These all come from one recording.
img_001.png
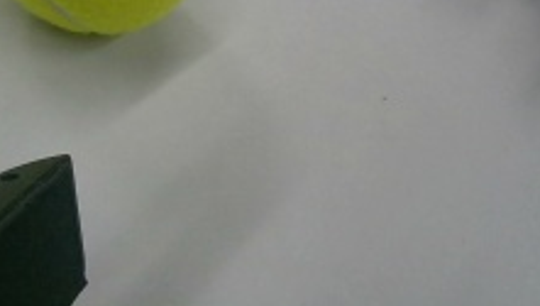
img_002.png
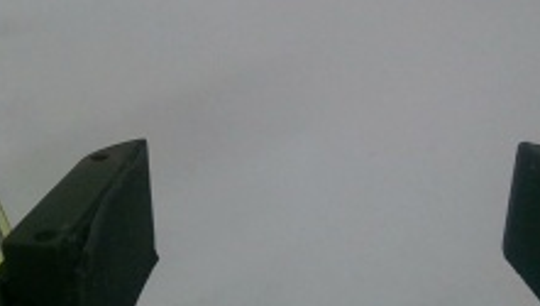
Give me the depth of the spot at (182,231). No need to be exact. Roughly 8 in from the viewpoint.
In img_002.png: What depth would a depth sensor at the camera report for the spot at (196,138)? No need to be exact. 9 in or so.
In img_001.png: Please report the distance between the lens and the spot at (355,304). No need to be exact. 7 in, roughly.
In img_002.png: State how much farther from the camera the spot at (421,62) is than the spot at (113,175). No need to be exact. About 7 in.
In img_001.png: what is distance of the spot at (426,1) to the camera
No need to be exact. It's about 10 in away.
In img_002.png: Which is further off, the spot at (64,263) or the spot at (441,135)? It would be the spot at (441,135).
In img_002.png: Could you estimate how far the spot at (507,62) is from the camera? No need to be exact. I'd say 11 in.
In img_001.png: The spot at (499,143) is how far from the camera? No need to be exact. The camera is 9 in from the spot at (499,143).
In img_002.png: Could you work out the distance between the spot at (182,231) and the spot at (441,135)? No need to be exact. The distance is about 5 in.
